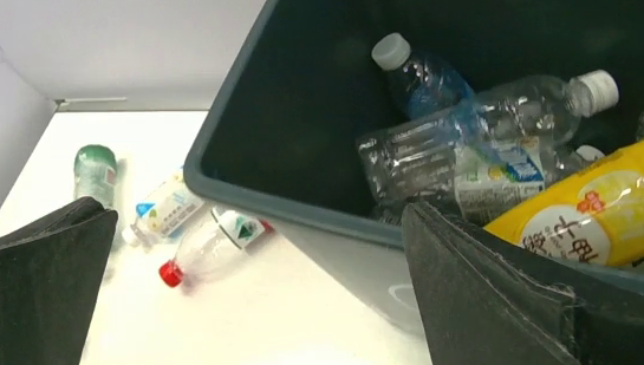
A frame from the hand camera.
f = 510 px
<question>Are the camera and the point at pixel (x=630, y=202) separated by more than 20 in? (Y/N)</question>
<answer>N.</answer>
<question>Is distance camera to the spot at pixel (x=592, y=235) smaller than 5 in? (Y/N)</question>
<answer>N.</answer>
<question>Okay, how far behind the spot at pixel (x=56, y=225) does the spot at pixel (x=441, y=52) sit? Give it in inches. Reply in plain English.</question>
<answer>Just about 14.6 in.</answer>
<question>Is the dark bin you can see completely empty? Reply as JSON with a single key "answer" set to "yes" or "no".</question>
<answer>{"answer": "no"}</answer>
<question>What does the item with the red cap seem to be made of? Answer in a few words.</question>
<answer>Clear plastic</answer>
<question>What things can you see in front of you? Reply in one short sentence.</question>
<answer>I can see a dark bin holding clear bottles and a yellow package, more bottles on a white surface, and my two dark gripper fingers.</answer>
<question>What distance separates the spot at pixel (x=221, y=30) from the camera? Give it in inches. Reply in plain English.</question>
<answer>I'd estimate 28.2 in.</answer>
